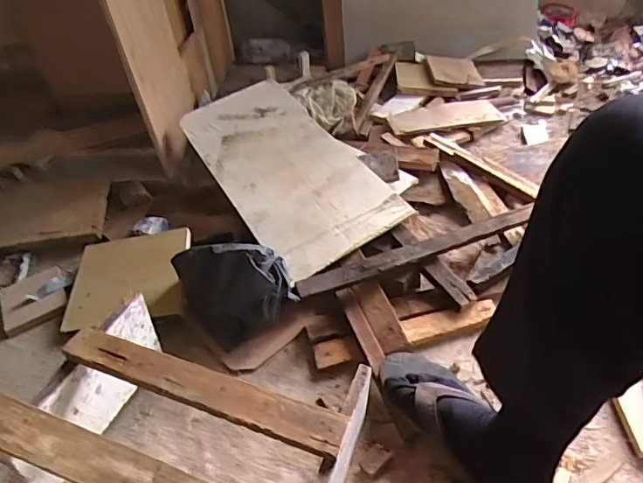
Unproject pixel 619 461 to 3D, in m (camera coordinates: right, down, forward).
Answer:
(0.414, 0.305, 0.692)

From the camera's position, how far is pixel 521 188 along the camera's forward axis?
1049 mm

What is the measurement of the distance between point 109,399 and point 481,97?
1132 mm

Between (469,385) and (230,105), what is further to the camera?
(230,105)

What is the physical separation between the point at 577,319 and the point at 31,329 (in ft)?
2.965

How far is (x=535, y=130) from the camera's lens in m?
1.250

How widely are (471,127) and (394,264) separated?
56.5cm

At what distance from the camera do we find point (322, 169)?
3.350 ft

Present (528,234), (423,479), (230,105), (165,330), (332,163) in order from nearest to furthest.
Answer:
(528,234) < (423,479) < (165,330) < (332,163) < (230,105)

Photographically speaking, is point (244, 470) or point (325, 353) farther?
point (325, 353)

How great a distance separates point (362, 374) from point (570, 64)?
1305mm

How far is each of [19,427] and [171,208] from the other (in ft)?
2.010

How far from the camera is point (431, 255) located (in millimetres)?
859

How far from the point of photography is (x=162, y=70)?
1.153 metres

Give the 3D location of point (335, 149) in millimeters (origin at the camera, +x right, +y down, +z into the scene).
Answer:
(30, -193, 1047)

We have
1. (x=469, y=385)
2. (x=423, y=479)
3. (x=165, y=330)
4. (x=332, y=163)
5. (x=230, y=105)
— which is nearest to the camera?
(x=423, y=479)

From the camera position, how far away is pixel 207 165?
1075 mm

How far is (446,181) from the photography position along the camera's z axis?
1.059 meters

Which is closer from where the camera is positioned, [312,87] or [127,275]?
[127,275]

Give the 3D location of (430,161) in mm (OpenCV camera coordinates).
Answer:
(234, -172, 1072)

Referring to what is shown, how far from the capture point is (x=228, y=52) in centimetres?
169.7

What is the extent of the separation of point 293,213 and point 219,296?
227mm

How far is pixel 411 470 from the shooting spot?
0.676 meters
